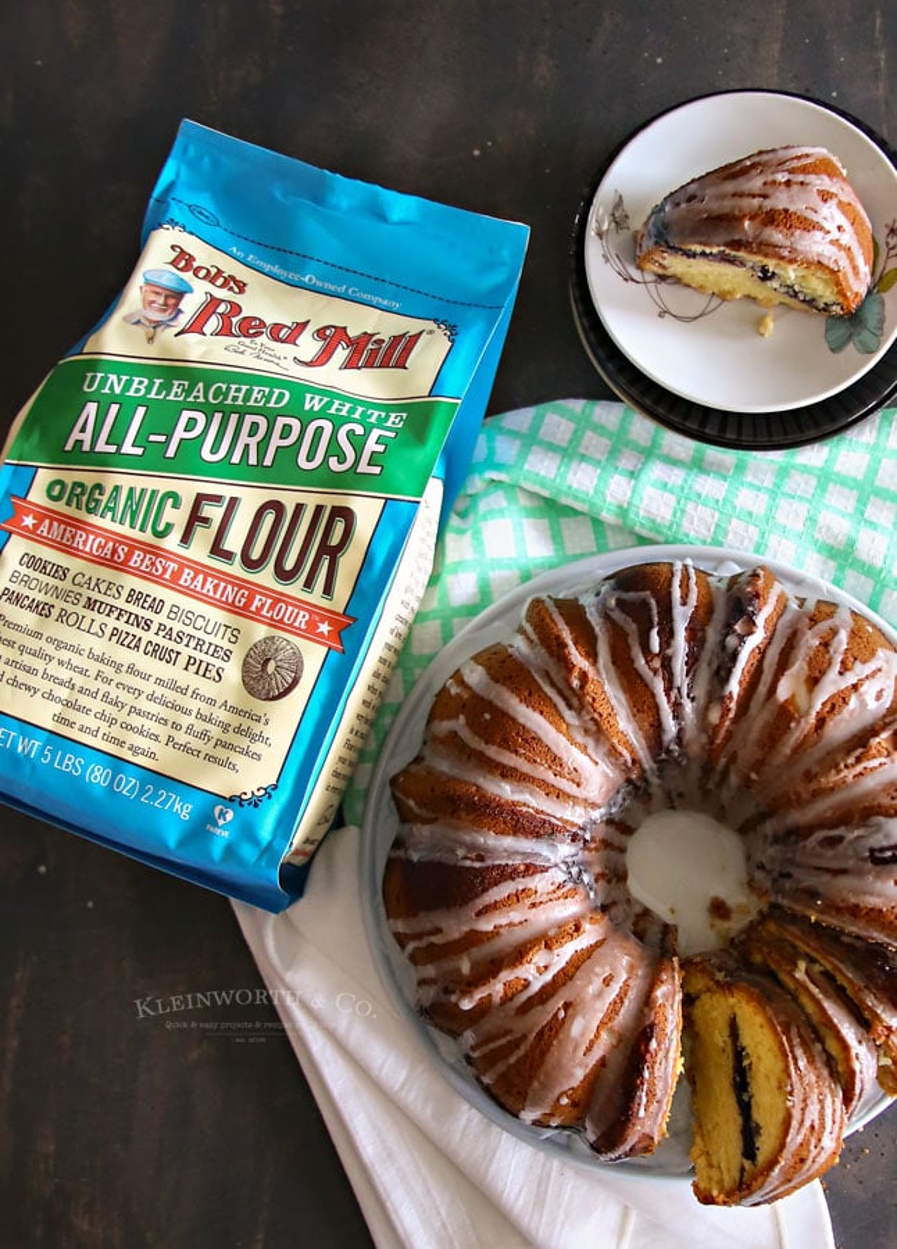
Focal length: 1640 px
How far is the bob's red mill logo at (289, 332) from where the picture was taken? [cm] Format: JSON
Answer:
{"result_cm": 68.8}
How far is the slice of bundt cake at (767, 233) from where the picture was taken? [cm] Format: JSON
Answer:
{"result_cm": 69.1}
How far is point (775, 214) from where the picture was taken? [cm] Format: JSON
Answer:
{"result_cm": 69.1}
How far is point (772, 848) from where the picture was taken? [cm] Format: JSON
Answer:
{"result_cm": 66.3}
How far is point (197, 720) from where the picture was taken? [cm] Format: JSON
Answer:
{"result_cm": 65.5}
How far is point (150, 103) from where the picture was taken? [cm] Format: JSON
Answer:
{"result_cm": 77.5}
